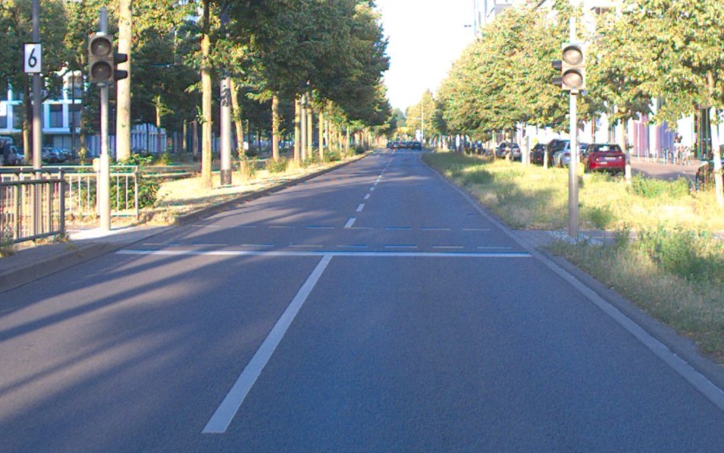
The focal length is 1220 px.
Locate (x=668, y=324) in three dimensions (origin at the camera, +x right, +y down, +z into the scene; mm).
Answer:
(2510, 762, 9991)

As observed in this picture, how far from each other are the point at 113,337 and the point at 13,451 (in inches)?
143

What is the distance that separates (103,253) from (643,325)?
28.2 ft

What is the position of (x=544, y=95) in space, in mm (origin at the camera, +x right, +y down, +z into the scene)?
(6799, -4602, 45102)

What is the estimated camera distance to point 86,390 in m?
7.83

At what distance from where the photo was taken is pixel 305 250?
58.6ft

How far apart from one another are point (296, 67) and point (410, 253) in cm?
3769

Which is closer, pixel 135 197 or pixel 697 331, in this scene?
pixel 697 331

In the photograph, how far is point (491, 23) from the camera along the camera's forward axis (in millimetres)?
73592

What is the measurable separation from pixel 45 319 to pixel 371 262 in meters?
5.89

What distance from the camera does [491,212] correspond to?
2793 centimetres

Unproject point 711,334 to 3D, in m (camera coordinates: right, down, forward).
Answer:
(2.67, 0.79, 9.31)

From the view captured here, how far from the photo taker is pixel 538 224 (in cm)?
2249

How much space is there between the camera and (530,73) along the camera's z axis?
2113 inches

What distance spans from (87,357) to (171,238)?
1086 centimetres

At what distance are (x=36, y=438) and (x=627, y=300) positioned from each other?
658 centimetres

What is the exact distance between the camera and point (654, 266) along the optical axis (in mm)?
14305

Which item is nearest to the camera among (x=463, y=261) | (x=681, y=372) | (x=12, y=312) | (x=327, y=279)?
(x=681, y=372)

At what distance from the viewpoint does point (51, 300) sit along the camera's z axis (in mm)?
12116

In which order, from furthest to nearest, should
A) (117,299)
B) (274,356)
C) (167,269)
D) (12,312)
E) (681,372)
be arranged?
(167,269)
(117,299)
(12,312)
(274,356)
(681,372)

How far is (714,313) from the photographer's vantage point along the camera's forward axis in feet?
33.4

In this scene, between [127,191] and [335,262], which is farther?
[127,191]

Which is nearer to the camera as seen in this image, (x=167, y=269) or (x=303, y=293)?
(x=303, y=293)
